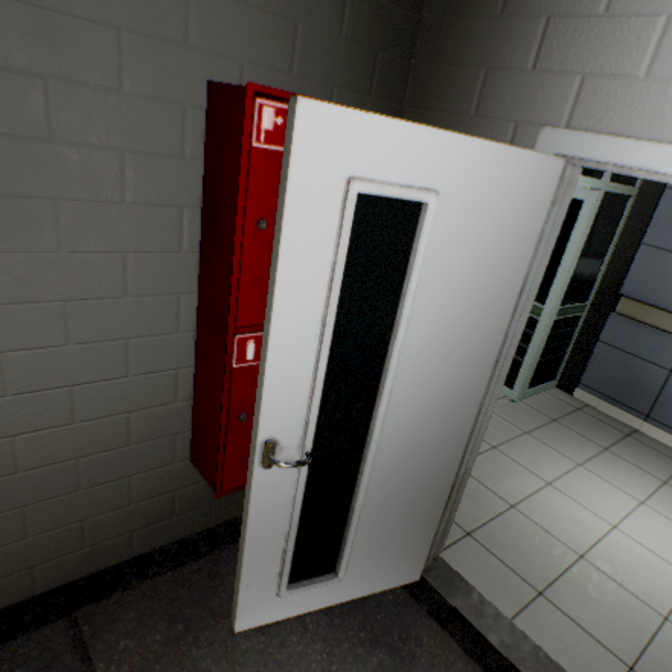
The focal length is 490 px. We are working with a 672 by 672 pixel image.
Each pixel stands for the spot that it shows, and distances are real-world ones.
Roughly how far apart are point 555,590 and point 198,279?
247 cm

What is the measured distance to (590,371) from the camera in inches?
192

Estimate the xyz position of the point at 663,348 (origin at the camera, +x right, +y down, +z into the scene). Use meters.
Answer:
(3.02, 0.12, 4.36)

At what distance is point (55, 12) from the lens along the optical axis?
1437 mm

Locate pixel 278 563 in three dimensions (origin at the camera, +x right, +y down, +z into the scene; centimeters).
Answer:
(-24, 95, 197)

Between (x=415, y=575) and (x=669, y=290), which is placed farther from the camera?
(x=669, y=290)

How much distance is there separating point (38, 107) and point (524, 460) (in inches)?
143

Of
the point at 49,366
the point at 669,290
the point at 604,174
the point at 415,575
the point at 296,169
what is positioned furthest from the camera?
the point at 669,290

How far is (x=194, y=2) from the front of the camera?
1.63 meters

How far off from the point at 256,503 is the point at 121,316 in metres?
0.86

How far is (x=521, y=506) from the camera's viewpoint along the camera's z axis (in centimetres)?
318

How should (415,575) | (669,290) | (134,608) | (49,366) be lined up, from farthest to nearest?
(669,290) > (415,575) > (134,608) > (49,366)

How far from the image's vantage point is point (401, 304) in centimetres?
168

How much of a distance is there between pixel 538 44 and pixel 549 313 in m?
2.90

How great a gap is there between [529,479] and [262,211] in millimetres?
2869

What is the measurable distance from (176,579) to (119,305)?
1.34 m

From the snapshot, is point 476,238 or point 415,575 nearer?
point 476,238

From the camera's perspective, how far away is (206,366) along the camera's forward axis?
80.5 inches

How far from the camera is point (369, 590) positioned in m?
2.32

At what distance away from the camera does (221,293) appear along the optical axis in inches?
73.1

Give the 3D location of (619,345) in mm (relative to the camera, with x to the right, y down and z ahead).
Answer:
(2776, 101, 4650)

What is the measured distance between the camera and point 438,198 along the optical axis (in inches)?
60.8

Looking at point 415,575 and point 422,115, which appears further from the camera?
point 415,575
